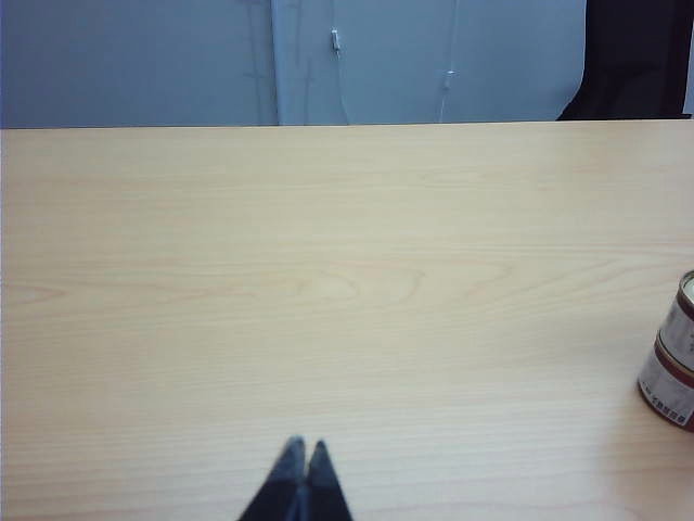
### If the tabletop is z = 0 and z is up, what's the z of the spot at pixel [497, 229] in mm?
0

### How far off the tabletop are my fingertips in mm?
137

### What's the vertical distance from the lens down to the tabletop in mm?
220

